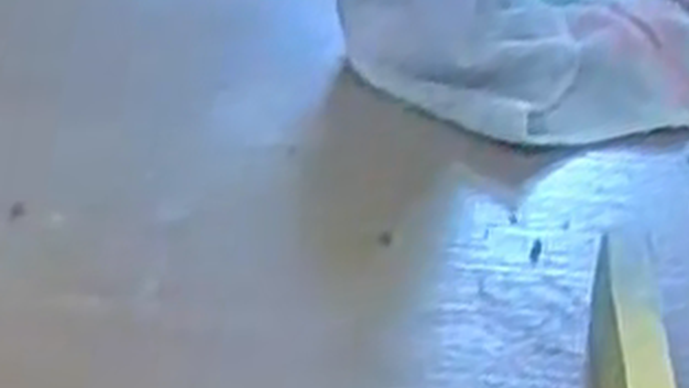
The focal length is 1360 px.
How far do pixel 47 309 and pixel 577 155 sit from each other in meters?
0.30

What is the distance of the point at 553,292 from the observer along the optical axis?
661mm

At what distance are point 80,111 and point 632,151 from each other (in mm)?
575

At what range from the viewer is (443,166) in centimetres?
72.7

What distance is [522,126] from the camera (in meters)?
0.75

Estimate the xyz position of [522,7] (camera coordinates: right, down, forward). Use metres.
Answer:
(0.107, -0.112, 0.819)

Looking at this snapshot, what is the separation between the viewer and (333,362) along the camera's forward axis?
0.61 m

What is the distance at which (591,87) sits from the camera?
2.600ft

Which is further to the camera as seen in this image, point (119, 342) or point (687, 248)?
point (687, 248)

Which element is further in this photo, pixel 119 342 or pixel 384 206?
pixel 384 206

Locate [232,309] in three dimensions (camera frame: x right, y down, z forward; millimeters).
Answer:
(-51, 52, 616)

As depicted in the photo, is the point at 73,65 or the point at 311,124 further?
the point at 73,65

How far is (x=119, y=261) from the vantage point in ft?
2.10

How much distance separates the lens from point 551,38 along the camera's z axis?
804 mm

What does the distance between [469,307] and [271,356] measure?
0.10 meters

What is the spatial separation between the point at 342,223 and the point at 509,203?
0.331 feet

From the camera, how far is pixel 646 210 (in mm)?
705

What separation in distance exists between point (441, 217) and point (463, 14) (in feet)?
0.55

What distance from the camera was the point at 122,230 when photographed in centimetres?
65.9

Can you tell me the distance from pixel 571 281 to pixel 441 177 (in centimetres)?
9.3

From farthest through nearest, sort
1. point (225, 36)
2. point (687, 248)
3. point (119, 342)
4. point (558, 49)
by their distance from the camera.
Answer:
point (225, 36)
point (558, 49)
point (687, 248)
point (119, 342)

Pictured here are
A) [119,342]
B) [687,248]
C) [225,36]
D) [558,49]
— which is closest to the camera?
[119,342]

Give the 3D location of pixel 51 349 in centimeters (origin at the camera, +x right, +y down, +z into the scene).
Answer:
(-13.0, 6.9, 60.2)
